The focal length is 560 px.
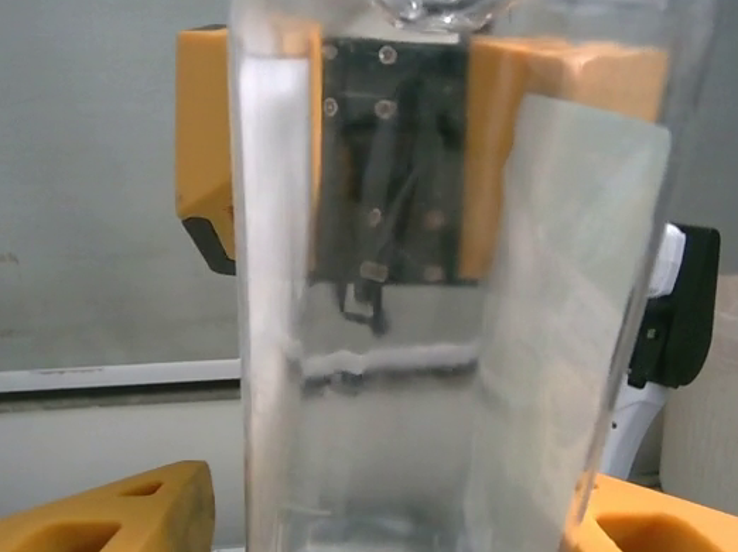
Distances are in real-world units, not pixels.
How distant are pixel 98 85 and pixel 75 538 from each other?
0.694 meters

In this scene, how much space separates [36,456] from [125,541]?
86.3 cm

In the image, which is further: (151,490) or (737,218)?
(737,218)

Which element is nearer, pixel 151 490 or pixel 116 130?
pixel 151 490

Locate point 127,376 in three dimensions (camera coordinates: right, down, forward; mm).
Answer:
(-327, 136, 739)

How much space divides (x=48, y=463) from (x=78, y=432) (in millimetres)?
67

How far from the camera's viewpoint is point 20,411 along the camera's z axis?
29.39 inches

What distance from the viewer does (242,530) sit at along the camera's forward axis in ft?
2.792

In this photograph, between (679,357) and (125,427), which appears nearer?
(679,357)

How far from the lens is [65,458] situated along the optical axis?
0.776 meters

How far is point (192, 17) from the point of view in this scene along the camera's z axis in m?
0.646

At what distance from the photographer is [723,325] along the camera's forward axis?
1.845 feet

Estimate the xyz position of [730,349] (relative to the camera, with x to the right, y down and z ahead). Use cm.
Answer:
(35.1, 7.1, 55.2)

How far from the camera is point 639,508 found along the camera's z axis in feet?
0.237

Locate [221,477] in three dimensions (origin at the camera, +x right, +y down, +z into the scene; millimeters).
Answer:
(-222, 304, 825)

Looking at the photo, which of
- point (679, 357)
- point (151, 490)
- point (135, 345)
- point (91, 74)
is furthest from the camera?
point (135, 345)

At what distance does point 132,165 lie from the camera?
0.676 metres

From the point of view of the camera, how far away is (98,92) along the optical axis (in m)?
0.648

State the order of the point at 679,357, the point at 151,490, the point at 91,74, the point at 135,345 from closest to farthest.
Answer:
the point at 151,490 → the point at 679,357 → the point at 91,74 → the point at 135,345

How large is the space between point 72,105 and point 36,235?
169mm

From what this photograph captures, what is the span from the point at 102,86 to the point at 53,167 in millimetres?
116

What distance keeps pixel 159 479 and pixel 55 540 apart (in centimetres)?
1.6

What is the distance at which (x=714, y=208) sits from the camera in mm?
803
